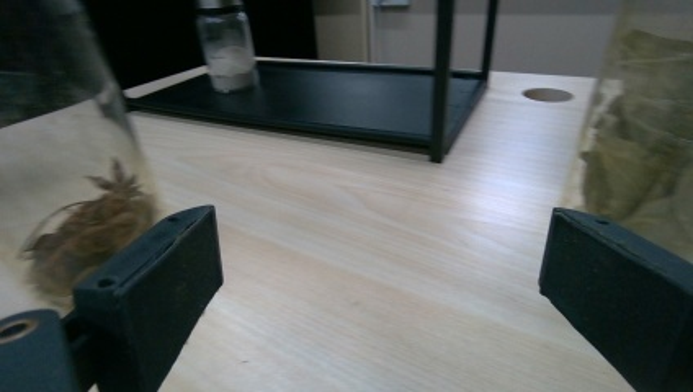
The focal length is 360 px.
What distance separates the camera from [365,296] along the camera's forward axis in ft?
0.553

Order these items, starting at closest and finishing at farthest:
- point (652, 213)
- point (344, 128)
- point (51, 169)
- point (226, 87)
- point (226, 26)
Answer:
point (51, 169) < point (652, 213) < point (344, 128) < point (226, 26) < point (226, 87)

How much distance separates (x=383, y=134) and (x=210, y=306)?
18.3 centimetres

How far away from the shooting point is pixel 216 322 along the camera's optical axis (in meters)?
0.161

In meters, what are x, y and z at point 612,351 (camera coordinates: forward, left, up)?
(0.075, -0.056, -0.033)

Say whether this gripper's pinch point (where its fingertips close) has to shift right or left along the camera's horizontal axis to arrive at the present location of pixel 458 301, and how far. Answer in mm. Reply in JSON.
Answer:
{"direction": "right", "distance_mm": 43}

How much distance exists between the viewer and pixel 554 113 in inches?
13.29

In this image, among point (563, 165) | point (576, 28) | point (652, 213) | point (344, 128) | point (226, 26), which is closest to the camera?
point (652, 213)

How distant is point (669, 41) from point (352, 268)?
156 millimetres

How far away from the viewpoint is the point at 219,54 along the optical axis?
413 mm

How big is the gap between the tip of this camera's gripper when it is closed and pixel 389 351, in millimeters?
66

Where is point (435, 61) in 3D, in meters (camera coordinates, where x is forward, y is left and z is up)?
(0.232, -0.059, 0.088)

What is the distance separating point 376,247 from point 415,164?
9.9 centimetres

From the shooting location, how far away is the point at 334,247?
199 mm

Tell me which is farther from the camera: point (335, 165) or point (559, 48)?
point (559, 48)

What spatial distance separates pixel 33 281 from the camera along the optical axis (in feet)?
0.464

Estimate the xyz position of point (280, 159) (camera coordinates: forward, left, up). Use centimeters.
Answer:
(29.5, 5.4, 3.1)

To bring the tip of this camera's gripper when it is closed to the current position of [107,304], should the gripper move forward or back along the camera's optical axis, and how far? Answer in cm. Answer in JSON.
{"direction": "back", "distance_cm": 5.6}

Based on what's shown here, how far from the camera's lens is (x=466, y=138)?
1.000ft

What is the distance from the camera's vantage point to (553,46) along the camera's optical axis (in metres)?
1.357

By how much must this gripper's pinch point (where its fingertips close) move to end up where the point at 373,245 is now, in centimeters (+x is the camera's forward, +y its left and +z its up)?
(8.6, -0.7, -2.1)

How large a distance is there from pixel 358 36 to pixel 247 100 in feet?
4.944

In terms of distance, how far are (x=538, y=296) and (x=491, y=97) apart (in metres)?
0.282

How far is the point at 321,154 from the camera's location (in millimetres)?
298

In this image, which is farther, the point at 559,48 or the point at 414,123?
the point at 559,48

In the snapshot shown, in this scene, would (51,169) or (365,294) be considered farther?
(365,294)

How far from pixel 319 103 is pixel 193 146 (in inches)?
5.35
